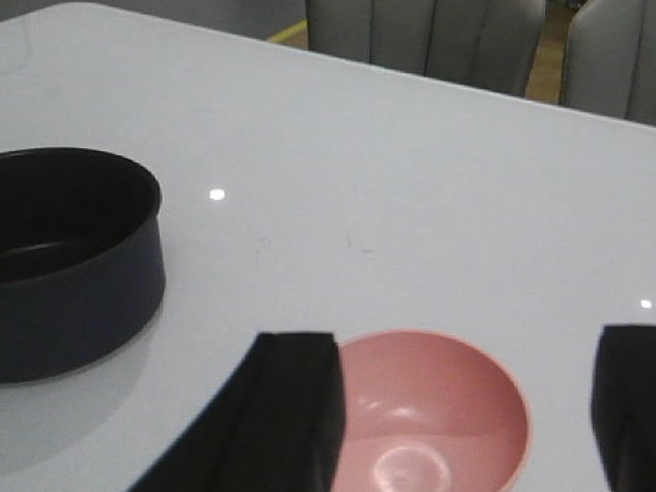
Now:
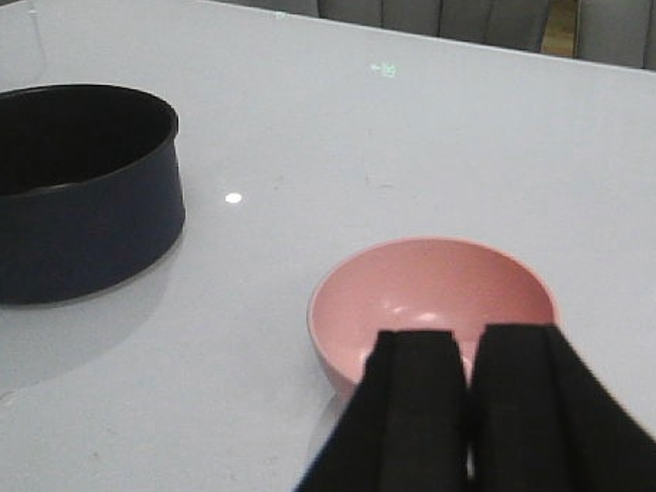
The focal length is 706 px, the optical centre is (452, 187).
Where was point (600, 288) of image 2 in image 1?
[573, 374]
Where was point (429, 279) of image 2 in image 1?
[405, 372]
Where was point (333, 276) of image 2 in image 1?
hidden
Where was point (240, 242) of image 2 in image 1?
[220, 313]
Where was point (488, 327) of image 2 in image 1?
on the gripper
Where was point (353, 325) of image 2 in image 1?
hidden
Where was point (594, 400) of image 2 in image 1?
on the gripper
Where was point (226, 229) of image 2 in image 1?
[206, 297]
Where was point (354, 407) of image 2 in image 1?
on the gripper
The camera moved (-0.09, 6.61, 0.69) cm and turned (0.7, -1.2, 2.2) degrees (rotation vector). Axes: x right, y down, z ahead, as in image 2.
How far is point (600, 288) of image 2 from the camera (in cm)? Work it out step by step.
Match in image 1: (573, 374)
Lens distortion: small
With the camera's turn undone = (573, 374) rotated by (-0.7, 1.2, -2.2) degrees = (596, 379)
Disparity in y = 379 - 288 = 91 px
Pixels from centre = 379 - 187 = 192 px
Depth = (focal length * move down - pixels from centre * move ahead) / disparity = (706 * 6.61 - 192 * 0.69) / 91 = (4666.66 - 132.48) / 91 = 4534.18 / 91 = 49.8 cm
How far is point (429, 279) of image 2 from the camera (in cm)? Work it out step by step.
Match in image 1: (405, 372)
Lens distortion: small
With the camera's turn undone = (405, 372) rotated by (-0.7, 1.2, -2.2) degrees = (427, 382)
Disparity in y = 382 - 279 = 103 px
Pixels from centre = 382 - 187 = 195 px
Depth = (focal length * move down - pixels from centre * move ahead) / disparity = (706 * 6.61 - 195 * 0.69) / 103 = (4666.66 - 134.55) / 103 = 4532.11 / 103 = 44.0 cm
